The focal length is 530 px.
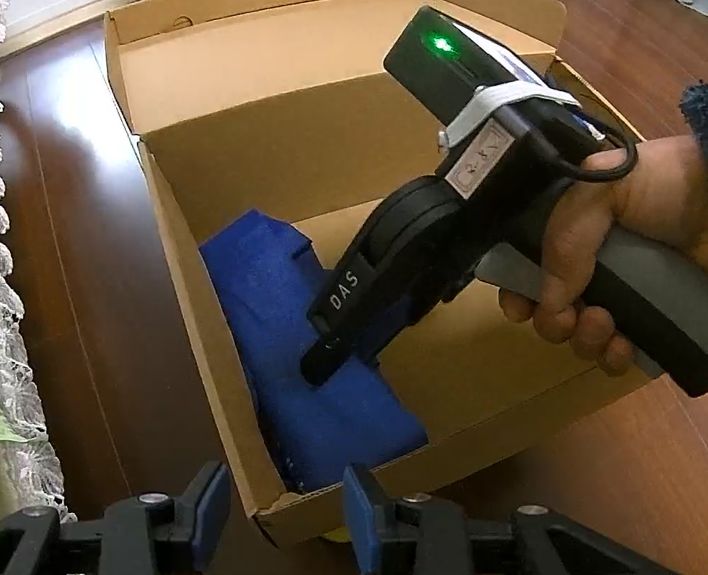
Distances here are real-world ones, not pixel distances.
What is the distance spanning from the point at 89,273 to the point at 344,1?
432mm

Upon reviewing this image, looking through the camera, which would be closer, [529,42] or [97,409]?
[529,42]

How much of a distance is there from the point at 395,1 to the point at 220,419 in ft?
1.50

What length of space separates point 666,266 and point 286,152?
26.2 cm

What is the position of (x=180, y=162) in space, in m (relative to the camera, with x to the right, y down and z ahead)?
(-0.108, -0.082, 0.321)

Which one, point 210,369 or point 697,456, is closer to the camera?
point 210,369

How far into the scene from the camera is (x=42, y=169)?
0.71 metres

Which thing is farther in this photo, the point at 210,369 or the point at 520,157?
the point at 210,369

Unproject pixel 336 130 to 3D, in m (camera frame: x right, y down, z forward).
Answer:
(-0.010, -0.108, 0.358)

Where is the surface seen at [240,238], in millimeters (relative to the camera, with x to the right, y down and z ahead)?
(-72, -32, 338)

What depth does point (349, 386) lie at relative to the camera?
0.975 ft

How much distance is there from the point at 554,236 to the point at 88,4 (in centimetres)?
125.2

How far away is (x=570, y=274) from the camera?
0.16 meters

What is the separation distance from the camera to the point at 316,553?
0.43 metres

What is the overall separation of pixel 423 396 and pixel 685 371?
7.88 inches

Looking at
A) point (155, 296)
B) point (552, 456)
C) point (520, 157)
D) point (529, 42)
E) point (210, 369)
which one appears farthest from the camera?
point (155, 296)

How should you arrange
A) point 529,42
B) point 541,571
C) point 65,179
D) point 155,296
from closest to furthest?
point 541,571 → point 529,42 → point 155,296 → point 65,179

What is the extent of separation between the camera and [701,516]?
0.45 m

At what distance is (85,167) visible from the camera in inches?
27.90

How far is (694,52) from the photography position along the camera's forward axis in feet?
3.57

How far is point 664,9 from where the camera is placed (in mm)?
1234

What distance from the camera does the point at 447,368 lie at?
1.142ft

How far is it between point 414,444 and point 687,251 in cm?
17.7
